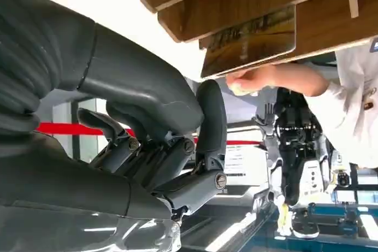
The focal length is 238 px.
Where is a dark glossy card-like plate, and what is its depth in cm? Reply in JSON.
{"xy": [247, 41], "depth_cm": 13.6}
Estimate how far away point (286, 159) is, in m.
1.938
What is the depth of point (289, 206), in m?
1.936
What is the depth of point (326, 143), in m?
2.112
